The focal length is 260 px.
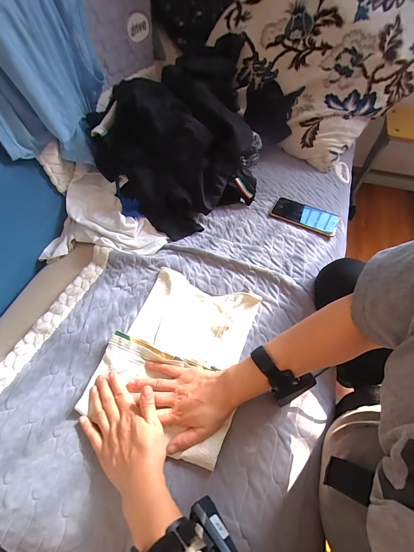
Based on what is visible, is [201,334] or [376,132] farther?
[376,132]

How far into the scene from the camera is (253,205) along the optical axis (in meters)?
0.70

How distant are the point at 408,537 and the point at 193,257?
0.51 metres

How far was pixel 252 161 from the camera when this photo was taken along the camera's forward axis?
30.56 inches

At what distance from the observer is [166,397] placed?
1.340 ft

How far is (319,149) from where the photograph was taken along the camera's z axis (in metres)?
0.76

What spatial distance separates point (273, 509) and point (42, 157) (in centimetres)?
75.4

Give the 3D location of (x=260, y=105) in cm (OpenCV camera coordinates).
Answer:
(16.1, -51.1, 77.0)

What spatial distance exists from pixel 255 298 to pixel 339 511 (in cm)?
32.1

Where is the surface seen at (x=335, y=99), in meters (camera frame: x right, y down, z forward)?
(0.379, -0.520, 0.757)

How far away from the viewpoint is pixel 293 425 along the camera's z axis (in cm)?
40.8

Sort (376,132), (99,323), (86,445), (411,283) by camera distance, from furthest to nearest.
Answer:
(376,132) → (99,323) → (86,445) → (411,283)

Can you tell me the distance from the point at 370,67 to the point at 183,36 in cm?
56.6

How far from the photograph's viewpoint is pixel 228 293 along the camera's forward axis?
1.790ft

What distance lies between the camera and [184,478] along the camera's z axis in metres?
0.37

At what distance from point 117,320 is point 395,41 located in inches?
39.79

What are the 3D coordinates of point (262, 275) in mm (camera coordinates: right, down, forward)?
(121, 0, 561)

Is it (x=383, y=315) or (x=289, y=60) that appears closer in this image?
(x=383, y=315)

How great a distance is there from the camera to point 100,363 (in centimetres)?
44.6

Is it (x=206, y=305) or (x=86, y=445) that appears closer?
(x=86, y=445)

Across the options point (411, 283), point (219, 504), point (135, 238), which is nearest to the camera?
point (411, 283)

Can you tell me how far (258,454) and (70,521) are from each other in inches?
10.59

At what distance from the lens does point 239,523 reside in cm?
34.0
